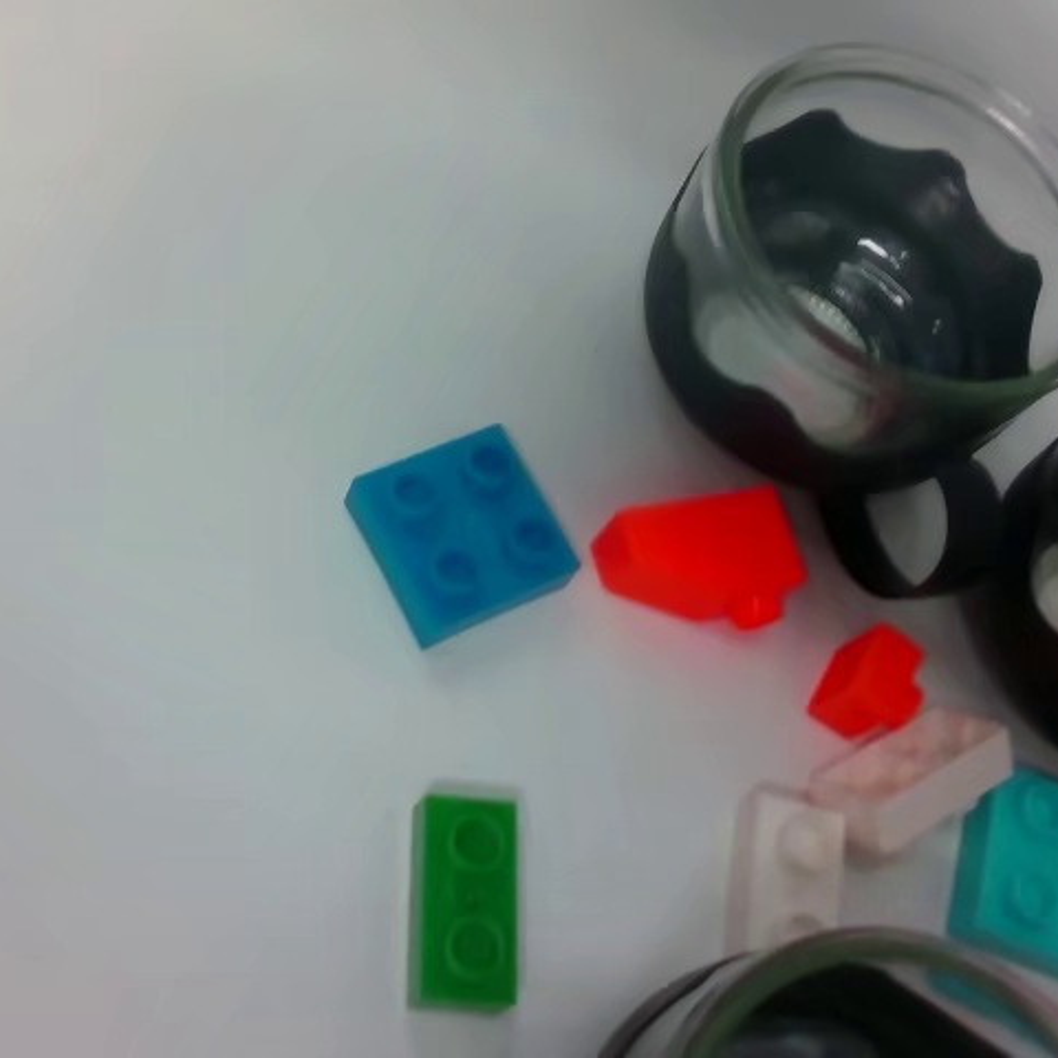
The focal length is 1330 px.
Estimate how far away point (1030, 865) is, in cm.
23.7
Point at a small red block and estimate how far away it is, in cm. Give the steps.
Pixel: (867, 693)
Edge pixels: (847, 737), (902, 634)
Span in pixels = sqrt((902 - 847)**2 + (737 - 634)**2) = 117 px
Real span ~ 2.1 cm
Depth = focal length * real span / span in pixels = 1330 * 2.1 / 117 = 23.9 cm
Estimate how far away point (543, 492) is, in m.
0.256
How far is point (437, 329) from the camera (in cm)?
26.6
